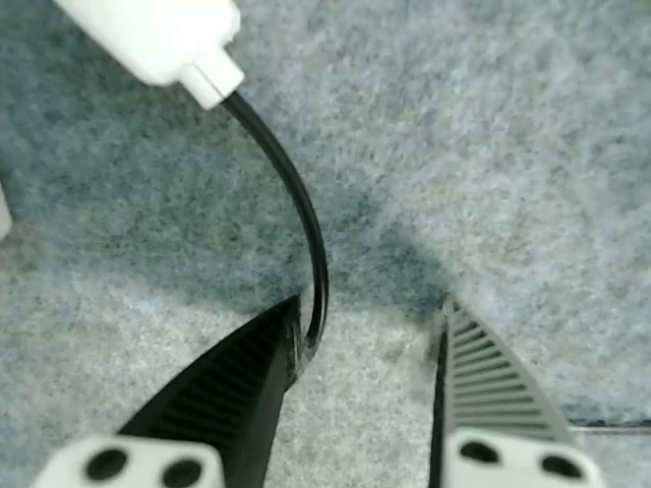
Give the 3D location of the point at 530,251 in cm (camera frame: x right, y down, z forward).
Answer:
(4.9, 0.2, 11.0)

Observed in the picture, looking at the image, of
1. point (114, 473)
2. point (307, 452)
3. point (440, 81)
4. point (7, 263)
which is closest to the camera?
point (114, 473)

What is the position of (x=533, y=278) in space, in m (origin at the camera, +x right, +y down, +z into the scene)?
(0.051, 0.008, 0.113)

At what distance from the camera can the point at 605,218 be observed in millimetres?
106

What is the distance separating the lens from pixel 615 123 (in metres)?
0.10

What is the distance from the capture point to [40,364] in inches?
5.01

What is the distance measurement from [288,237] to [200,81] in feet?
0.14

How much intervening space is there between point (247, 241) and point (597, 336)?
0.09 metres

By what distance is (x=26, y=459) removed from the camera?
145 millimetres

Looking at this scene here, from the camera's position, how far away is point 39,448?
0.14m

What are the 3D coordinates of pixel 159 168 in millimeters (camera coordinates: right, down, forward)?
(-37, -17, 103)

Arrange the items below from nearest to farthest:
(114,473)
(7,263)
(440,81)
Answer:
(114,473), (440,81), (7,263)

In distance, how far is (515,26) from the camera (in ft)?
0.29

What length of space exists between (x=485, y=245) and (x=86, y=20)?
90 millimetres

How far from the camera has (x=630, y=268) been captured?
0.11 m

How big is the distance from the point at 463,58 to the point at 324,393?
92mm

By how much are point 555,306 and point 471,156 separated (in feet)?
0.15

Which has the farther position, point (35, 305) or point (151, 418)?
point (35, 305)

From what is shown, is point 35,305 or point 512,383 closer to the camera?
point 512,383

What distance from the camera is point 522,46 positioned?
3.57 inches

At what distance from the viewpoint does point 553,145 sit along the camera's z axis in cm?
9.9

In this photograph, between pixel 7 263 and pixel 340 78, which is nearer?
pixel 340 78

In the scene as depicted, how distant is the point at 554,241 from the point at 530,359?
3.5cm
